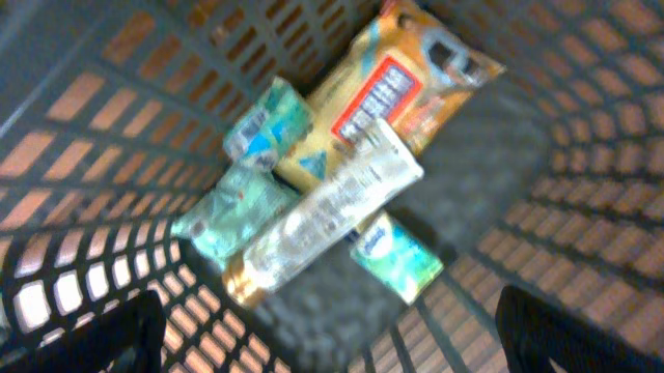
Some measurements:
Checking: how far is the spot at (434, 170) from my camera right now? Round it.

About 13 inches.

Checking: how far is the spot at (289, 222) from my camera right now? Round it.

About 11 inches.

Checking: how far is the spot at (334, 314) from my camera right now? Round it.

About 14 inches.

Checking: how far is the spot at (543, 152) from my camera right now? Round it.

About 13 inches.

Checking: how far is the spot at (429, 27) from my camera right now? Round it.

About 12 inches.

